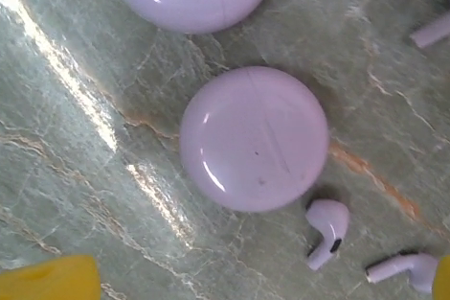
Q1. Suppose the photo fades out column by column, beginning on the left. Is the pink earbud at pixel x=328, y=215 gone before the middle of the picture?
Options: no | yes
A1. no

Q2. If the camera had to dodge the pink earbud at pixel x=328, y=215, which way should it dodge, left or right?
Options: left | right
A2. left

